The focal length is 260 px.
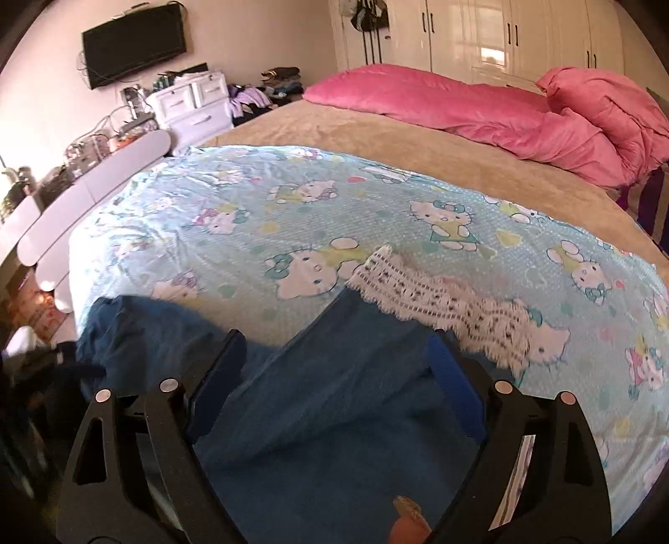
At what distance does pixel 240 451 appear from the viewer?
0.493 ft

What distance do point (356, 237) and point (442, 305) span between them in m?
0.142

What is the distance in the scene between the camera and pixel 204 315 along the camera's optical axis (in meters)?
0.266

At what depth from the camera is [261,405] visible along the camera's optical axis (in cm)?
17.7

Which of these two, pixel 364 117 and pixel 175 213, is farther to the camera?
pixel 364 117

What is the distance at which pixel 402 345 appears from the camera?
0.673 ft

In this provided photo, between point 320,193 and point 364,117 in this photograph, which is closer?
point 320,193

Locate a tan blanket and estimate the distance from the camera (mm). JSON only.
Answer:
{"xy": [418, 155], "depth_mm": 517}

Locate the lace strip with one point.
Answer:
(439, 301)

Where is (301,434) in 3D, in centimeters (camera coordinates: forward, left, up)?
(15.8, 2.4, -12.1)

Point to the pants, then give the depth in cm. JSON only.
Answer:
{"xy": [334, 418], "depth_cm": 16.7}

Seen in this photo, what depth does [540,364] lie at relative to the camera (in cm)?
17.2

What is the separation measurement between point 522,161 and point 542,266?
0.428m

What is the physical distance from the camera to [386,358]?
0.644 feet

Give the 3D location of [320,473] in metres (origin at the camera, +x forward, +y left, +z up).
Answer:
(0.139, 0.010, -0.144)

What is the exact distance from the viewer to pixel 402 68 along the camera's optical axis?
0.941m

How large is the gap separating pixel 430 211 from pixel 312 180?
0.227 m

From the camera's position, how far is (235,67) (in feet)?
5.278

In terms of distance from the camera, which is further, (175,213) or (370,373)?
(175,213)

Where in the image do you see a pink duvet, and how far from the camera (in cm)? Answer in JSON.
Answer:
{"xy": [481, 109], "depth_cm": 55.6}

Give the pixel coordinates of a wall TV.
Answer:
(134, 44)

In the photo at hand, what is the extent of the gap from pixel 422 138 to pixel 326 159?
0.284 m
